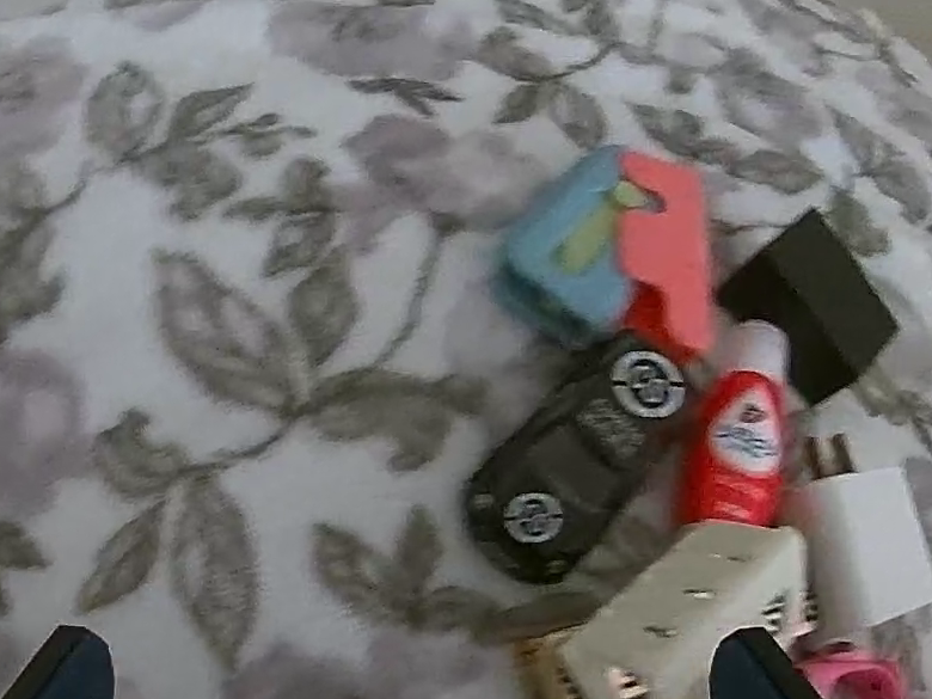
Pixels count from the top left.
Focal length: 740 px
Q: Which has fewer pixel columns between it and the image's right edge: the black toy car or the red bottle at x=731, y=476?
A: the red bottle
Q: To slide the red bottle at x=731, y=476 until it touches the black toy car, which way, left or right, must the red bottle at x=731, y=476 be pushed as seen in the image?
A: left
